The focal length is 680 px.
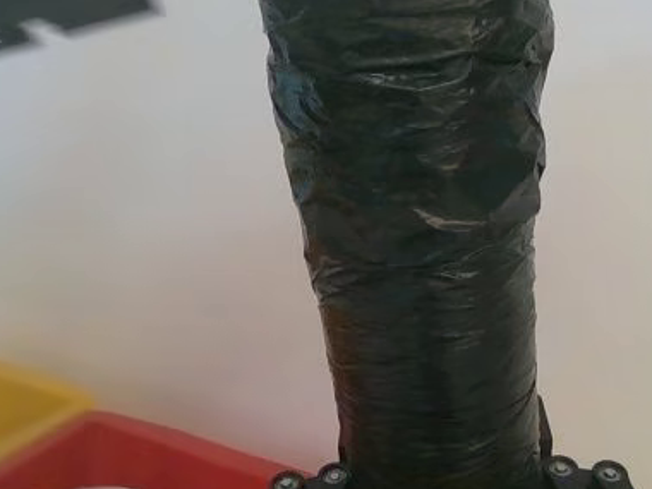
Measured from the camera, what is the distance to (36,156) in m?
0.42

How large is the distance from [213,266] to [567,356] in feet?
0.65

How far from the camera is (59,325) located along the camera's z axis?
443mm

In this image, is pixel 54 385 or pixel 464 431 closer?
pixel 464 431

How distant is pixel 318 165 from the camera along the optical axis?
0.11 m

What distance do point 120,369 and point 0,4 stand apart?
1.124ft

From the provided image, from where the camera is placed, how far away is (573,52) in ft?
0.91

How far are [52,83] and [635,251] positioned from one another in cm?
32.5

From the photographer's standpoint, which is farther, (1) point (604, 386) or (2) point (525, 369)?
(1) point (604, 386)

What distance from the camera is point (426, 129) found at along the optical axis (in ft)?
0.32

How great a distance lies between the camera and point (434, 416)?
4.61 inches

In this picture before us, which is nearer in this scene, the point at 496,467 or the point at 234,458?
the point at 496,467

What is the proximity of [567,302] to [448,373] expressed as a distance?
21.2 cm

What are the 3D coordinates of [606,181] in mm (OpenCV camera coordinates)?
(122, -28, 283)

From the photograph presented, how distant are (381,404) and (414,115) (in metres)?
0.05

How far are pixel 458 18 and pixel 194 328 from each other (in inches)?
13.01

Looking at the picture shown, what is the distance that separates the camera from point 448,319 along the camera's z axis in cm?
11.0

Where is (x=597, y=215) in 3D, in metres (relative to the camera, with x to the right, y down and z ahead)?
(0.121, -0.013, 0.288)

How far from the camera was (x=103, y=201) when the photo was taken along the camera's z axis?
0.41 meters

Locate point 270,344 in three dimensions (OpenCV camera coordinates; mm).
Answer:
(-30, 56, 382)

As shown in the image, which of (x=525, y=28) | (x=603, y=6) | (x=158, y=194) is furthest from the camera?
(x=158, y=194)

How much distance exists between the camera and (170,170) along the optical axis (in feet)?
1.26

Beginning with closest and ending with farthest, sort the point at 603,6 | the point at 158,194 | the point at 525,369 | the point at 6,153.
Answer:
the point at 525,369 < the point at 603,6 < the point at 158,194 < the point at 6,153
